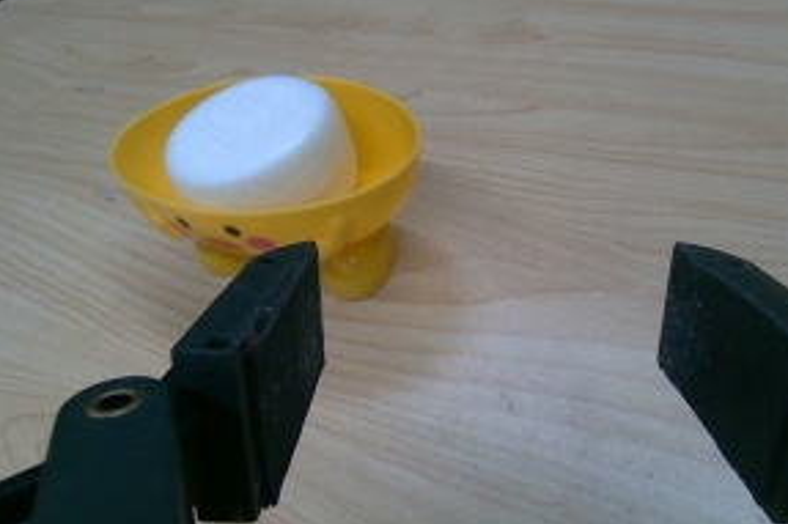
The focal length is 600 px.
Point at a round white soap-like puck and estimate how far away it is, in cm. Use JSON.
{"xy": [262, 149], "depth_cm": 19.7}
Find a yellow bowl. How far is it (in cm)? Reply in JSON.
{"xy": [341, 223], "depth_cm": 19.1}
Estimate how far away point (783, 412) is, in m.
0.07
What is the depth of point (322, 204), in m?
0.18
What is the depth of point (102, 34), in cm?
43.5
